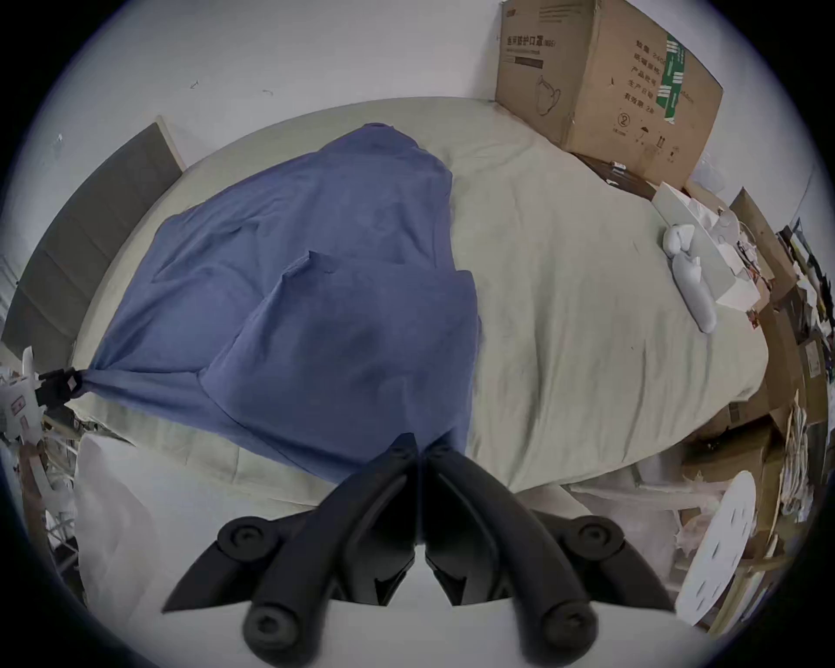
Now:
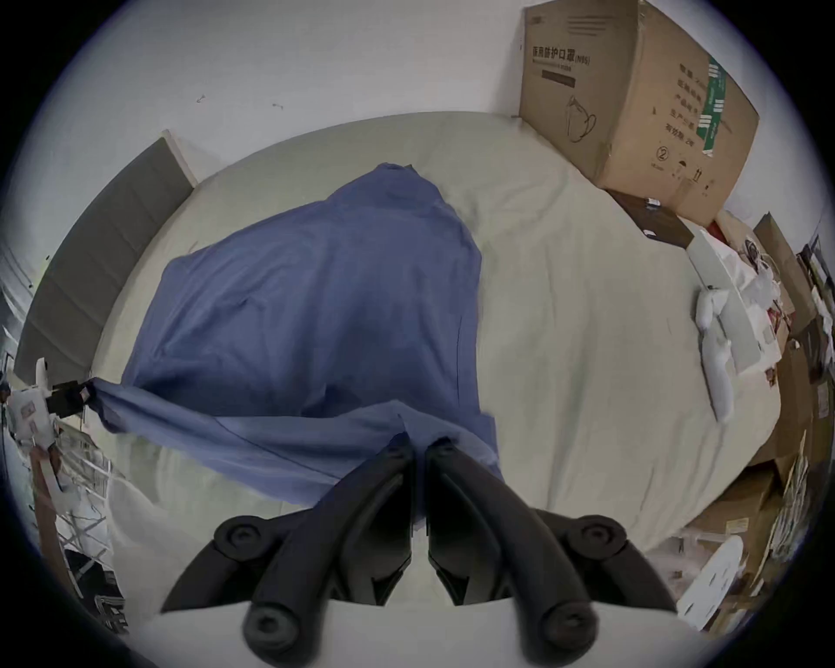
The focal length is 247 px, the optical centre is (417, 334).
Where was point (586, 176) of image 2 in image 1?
[553, 142]
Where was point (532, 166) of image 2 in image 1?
[503, 132]
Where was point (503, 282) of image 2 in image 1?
[473, 198]
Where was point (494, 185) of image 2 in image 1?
[466, 142]
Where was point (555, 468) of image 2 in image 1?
[540, 335]
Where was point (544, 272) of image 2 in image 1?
[510, 195]
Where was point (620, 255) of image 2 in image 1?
[583, 192]
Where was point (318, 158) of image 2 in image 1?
[308, 132]
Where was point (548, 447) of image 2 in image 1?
[529, 315]
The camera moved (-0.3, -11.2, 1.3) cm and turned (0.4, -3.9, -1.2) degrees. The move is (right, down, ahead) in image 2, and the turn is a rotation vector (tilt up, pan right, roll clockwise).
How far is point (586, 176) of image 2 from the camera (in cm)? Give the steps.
Same point in image 1: (553, 142)
Lens distortion: too large to triangulate
Depth: about 40.1 cm
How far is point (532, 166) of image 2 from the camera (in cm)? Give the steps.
Same point in image 1: (503, 132)
Lens distortion: too large to triangulate
Depth: about 40.7 cm
